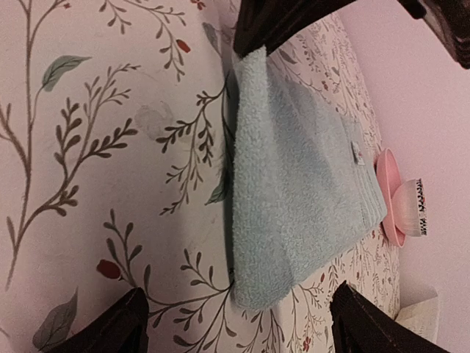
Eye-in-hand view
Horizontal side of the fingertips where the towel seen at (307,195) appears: right
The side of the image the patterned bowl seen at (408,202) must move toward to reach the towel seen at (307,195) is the left.
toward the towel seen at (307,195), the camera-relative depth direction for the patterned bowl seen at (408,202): closer
